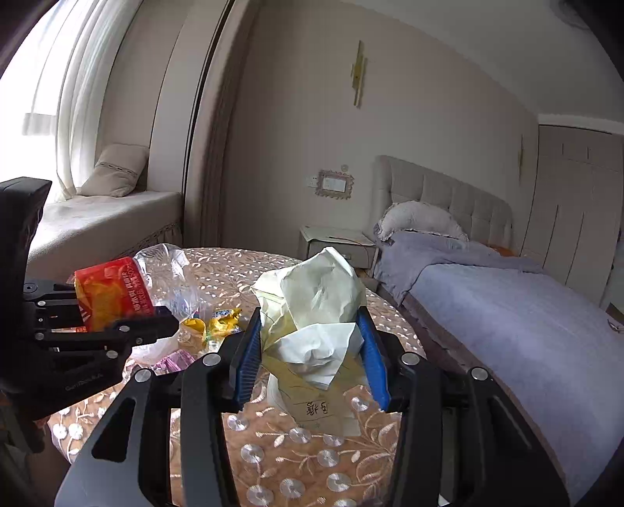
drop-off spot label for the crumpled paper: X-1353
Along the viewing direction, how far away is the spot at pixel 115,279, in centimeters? Somewhere near 12.8 cm.
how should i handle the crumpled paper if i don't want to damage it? grip it gently from the sides so it doesn't tear or get squashed further.
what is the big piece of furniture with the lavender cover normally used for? sleeping
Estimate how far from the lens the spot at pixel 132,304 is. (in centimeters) The spot at pixel 132,304 sits about 13.1 cm away.
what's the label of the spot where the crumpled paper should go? X-1353
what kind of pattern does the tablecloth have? swirly floral embroidery with shiny round discs
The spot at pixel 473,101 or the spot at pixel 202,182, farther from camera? It's the spot at pixel 473,101.
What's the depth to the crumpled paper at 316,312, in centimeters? The depth is 10.3 cm.
